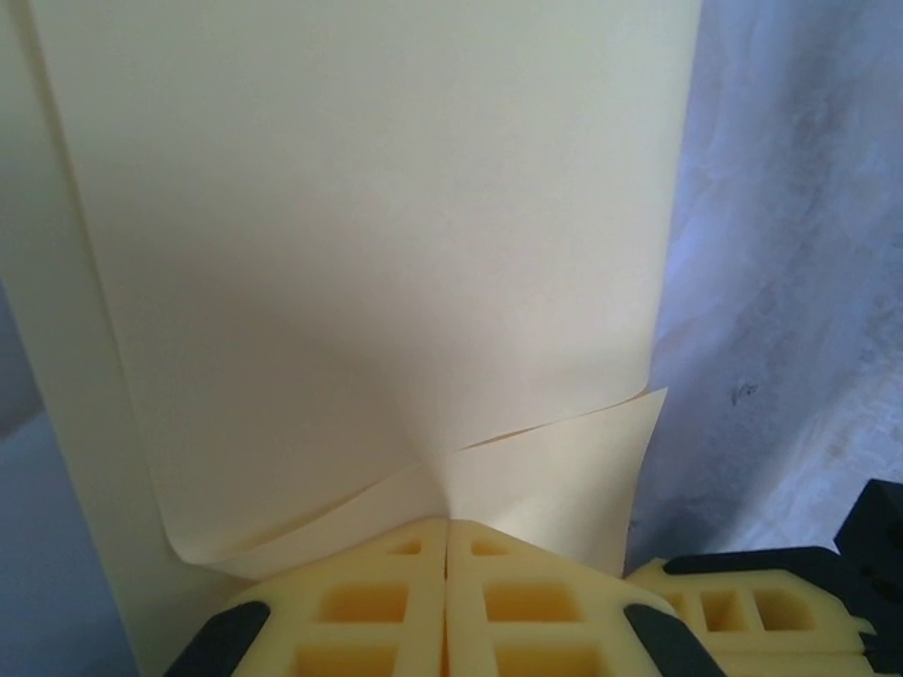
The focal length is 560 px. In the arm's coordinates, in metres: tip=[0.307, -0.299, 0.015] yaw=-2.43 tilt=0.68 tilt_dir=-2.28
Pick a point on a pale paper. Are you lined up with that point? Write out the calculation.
Pale paper: pixel (421, 189)
Spot straight below the gripper: (443, 542)
Offset right in the picture ≈ -0.005 m
Offset up in the picture ≈ 0.058 m
Picture right, in the arm's axes = (cos(yaw), sin(yaw)) = (cos(-2.43), sin(-2.43)) = (-0.757, -0.653)
Picture up, in the arm's axes = (-sin(yaw), cos(yaw)) = (0.653, -0.757)
Move = offset right × picture right + offset up × picture up = -0.005 × (-0.757, -0.653) + 0.058 × (0.653, -0.757) = (0.042, -0.041) m
Target = tip + move = (0.307, -0.299) + (0.042, -0.041) = (0.349, -0.340) m
Distance to move = √(0.042² + (-0.041)²) = 0.059 m
Lined up (within 0.02 m)? 0.059 ≥ 0.02, so no
